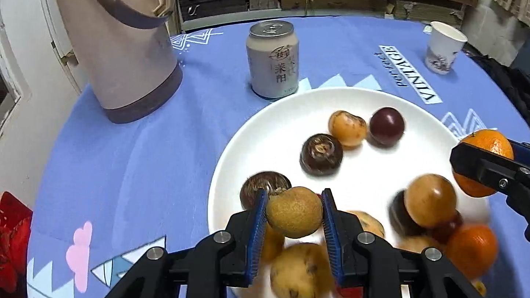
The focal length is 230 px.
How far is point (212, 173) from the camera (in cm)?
22.1
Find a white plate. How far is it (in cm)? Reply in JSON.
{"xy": [235, 167], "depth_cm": 19.4}
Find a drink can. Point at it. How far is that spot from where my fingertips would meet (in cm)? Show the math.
Where the fingertips would meet: pixel (294, 196), depth ≈ 13.1 cm
Drink can: pixel (274, 60), depth ≈ 25.0 cm
Ahead = object depth − fingertip depth = 25.0 − 13.1 = 11.9 cm
Right of the fingertips ≈ -2.4 cm
Down from the fingertips ≈ -12.4 cm
Total distance = √(ahead² + right² + down²) = √(11.9² + (-2.4)² + (-12.4)²) = 17.4 cm
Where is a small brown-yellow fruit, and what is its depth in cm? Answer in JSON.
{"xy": [294, 212], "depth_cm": 10.2}
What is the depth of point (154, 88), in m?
0.276
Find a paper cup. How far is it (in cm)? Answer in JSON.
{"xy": [443, 47], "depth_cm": 31.3}
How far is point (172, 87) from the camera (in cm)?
30.9
